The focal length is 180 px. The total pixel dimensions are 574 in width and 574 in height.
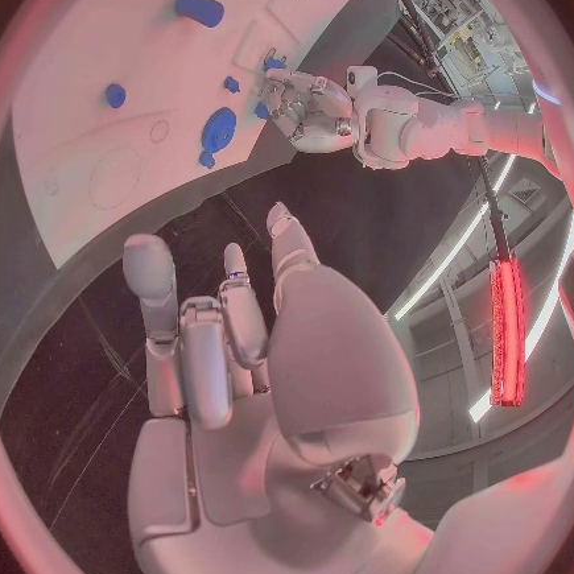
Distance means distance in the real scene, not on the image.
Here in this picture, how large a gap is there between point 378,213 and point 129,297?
135.2cm

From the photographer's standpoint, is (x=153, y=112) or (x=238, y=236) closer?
(x=153, y=112)

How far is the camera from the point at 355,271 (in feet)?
3.754

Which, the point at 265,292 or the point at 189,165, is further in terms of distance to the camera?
the point at 265,292

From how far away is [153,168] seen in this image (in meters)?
0.163

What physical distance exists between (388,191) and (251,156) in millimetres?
936

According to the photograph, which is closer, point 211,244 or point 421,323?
point 211,244

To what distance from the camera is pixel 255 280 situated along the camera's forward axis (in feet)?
2.898

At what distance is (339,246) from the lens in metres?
1.100

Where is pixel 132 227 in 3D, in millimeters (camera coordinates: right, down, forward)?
(-224, -70, 195)

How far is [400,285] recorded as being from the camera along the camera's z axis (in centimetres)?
114.6

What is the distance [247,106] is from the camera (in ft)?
0.759

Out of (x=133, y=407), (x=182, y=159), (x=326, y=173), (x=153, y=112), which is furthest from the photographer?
(x=326, y=173)

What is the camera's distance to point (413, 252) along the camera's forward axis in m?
1.056

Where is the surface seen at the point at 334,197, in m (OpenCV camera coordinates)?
(0.288, -0.434, 1.004)

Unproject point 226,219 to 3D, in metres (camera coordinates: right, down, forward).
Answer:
(-0.316, -0.282, 0.872)

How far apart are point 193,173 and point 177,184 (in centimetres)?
3.2

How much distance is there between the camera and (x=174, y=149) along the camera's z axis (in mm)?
175

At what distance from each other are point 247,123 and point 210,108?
0.114m

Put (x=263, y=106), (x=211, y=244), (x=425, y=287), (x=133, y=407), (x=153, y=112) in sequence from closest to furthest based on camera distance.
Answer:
(x=153, y=112), (x=263, y=106), (x=133, y=407), (x=211, y=244), (x=425, y=287)

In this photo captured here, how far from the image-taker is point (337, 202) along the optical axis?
101.2 cm

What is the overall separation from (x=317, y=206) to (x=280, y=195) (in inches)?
9.03

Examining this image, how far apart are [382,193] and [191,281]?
1.124 m
